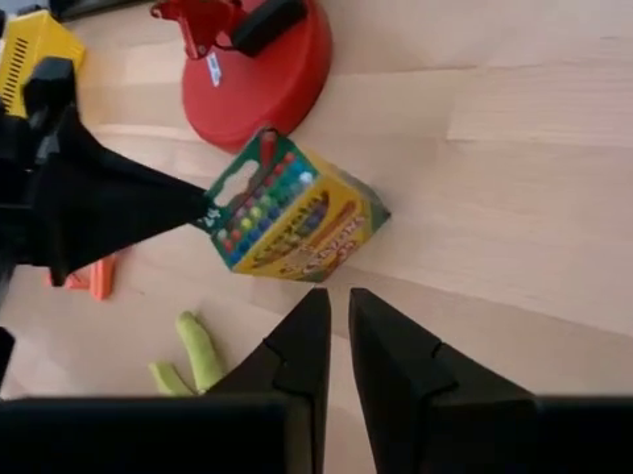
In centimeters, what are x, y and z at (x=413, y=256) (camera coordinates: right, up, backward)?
(6.2, -1.2, -27.7)

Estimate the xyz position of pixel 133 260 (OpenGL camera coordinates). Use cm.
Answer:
(-18.5, -2.3, -42.8)

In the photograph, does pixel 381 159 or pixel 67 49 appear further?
pixel 67 49

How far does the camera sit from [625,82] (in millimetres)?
231

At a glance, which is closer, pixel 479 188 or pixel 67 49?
pixel 479 188

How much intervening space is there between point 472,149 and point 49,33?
1.694 ft

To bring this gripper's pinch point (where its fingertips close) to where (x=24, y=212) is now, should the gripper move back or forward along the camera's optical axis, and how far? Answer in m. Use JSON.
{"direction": "forward", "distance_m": 0.058}

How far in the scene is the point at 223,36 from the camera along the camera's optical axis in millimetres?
334

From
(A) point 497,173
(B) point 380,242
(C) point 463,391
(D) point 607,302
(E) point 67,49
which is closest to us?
(C) point 463,391

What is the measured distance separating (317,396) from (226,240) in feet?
0.555

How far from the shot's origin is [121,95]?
0.487 m

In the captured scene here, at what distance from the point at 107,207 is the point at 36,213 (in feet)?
0.108

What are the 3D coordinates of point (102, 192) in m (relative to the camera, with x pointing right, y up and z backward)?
(-0.099, 0.020, -0.193)

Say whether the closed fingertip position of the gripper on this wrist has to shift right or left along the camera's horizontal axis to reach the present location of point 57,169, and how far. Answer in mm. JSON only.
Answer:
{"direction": "left", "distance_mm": 118}

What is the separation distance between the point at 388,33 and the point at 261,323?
9.29 inches

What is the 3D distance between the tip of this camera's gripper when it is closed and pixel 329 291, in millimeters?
196

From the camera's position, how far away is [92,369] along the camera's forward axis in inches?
17.16

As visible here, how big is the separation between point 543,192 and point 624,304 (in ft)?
0.228

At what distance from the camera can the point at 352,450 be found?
0.278m

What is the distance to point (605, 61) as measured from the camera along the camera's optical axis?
23.7 cm

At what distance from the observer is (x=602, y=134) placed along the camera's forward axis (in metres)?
0.233

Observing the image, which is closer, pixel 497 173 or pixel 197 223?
pixel 197 223

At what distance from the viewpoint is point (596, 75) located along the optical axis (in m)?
0.239

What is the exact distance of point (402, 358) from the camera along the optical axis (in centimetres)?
7.0

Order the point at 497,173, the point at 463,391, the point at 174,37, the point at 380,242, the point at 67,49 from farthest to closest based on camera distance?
the point at 67,49 > the point at 174,37 > the point at 380,242 > the point at 497,173 > the point at 463,391

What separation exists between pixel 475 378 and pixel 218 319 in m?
0.315

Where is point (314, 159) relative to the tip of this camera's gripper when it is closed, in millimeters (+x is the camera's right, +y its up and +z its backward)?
(-8, 57, -108)
